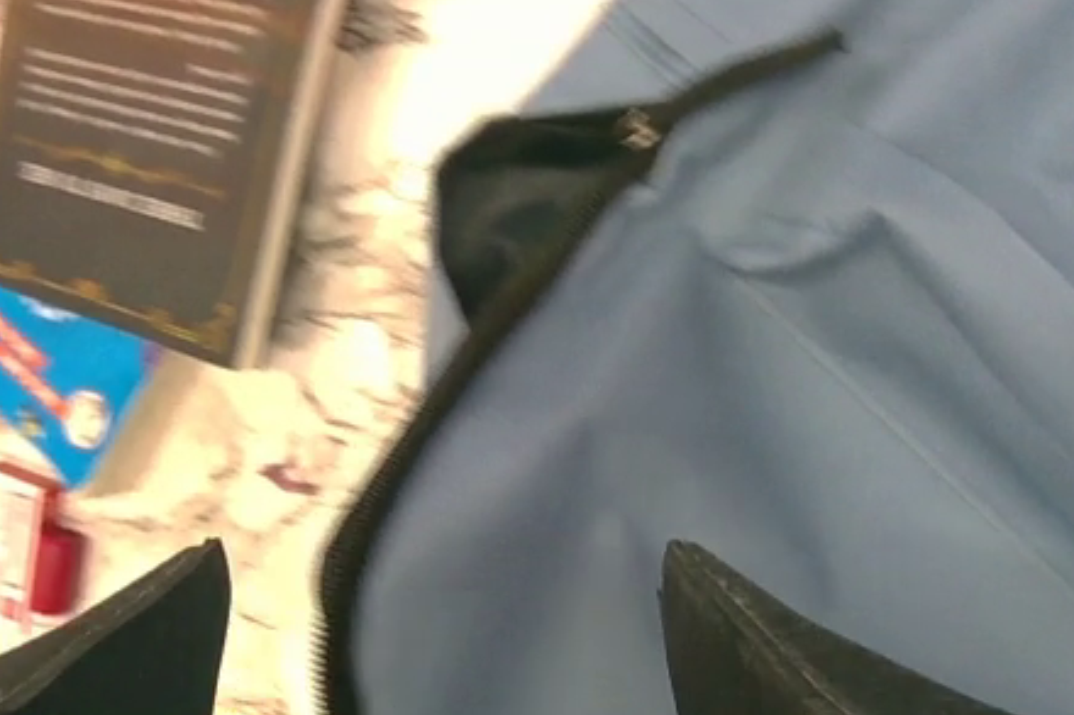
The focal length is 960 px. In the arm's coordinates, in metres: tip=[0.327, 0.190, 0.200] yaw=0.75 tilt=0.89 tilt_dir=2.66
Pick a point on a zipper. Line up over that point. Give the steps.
Zipper: at (643, 128)
Spot straight below the gripper: (642, 484)
Offset right in the picture ≈ 0.007 m
Offset up in the picture ≈ 0.095 m
Picture right, in the arm's axes = (cos(yaw), sin(yaw)) = (cos(0.75), sin(0.75)) = (0.732, 0.682)
Picture up, in the arm's axes = (-sin(yaw), cos(yaw)) = (-0.682, 0.732)
Move = offset right * picture right + offset up * picture up = 0.007 * (0.732, 0.682) + 0.095 * (-0.682, 0.732) = (-0.060, 0.074) m
New position = tip + move = (0.327, 0.190) + (-0.060, 0.074) = (0.267, 0.264) m
Distance to move = sqrt((-0.060)^2 + 0.074^2) = 0.095 m
Already lined up (within 0.02 m)? 0.095 >= 0.02, so no
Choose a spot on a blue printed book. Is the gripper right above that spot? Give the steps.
Blue printed book: at (62, 374)
Spot straight below the gripper: (642, 484)
Offset right in the picture ≈ -0.238 m
Offset up in the picture ≈ 0.038 m
Picture right, in the arm's axes = (cos(yaw), sin(yaw)) = (cos(0.75), sin(0.75)) = (0.732, 0.682)
Picture up, in the arm's axes = (-sin(yaw), cos(yaw)) = (-0.682, 0.732)
Move = offset right * picture right + offset up * picture up = -0.238 * (0.732, 0.682) + 0.038 * (-0.682, 0.732) = (-0.200, -0.135) m
New position = tip + move = (0.327, 0.190) + (-0.200, -0.135) = (0.127, 0.055) m
Distance to move = sqrt((-0.200)^2 + (-0.135)^2) = 0.241 m
Lined up (within 0.02 m)? 0.241 >= 0.02, so no
